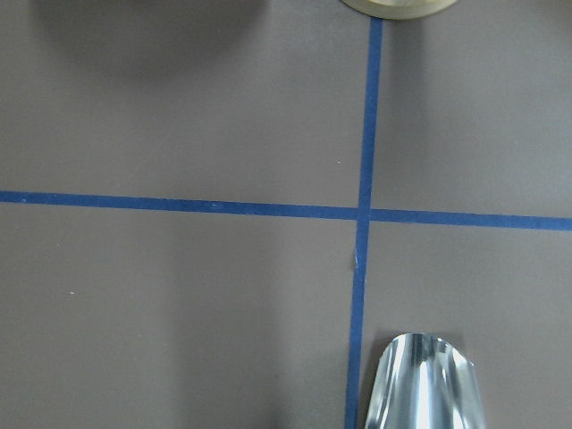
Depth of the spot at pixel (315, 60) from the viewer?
33.4 cm
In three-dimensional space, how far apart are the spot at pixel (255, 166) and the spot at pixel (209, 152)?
4.0 cm
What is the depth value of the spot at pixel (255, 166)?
33.9 cm
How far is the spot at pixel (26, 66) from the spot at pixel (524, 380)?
48.6 cm
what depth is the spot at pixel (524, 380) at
32.9 cm
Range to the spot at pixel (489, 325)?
33.0 cm
